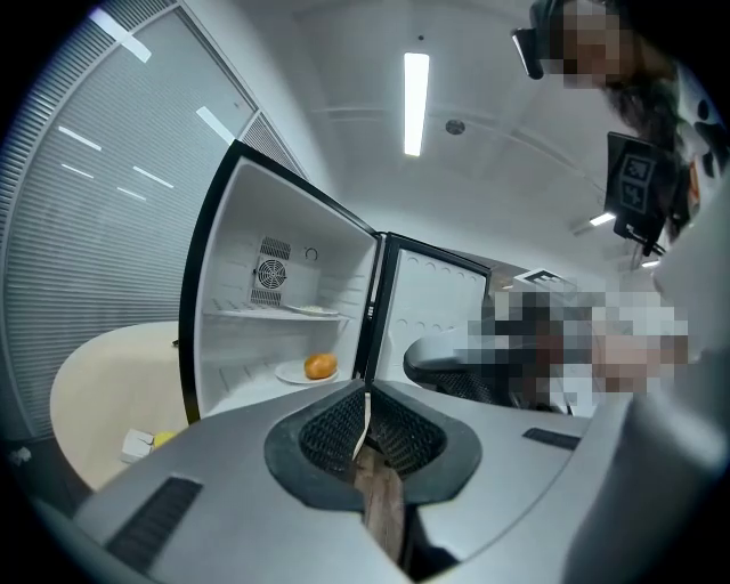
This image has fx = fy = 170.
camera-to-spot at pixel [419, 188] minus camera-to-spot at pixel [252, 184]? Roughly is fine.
Around 238 centimeters
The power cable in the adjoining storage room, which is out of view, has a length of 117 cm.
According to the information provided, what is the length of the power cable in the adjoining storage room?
The power cable has a length of 117 cm.
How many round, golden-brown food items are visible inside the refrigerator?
One item.
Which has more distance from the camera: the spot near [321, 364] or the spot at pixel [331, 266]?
The spot at pixel [331, 266]
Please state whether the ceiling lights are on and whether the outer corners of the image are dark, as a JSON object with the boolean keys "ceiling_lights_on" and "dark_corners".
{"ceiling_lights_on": true, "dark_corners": true}
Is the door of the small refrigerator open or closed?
It is open.
